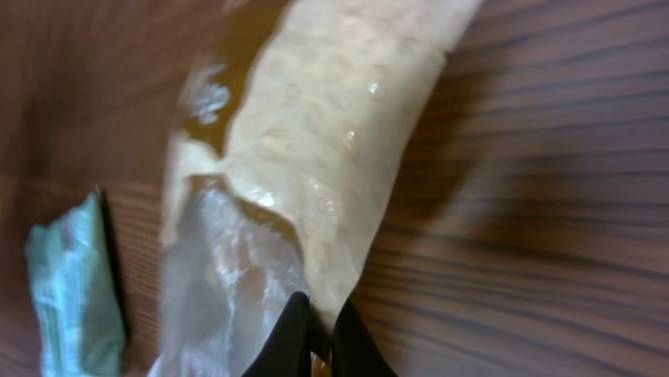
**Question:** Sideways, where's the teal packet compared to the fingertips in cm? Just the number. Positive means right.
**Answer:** -15.1

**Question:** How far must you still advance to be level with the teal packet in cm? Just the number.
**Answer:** 7.8

